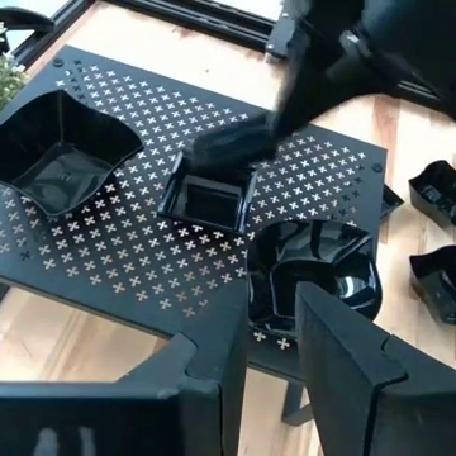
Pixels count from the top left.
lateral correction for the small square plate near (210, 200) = left
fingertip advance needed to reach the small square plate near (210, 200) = 0.196 meters
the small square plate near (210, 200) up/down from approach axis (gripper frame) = down 0.026 meters
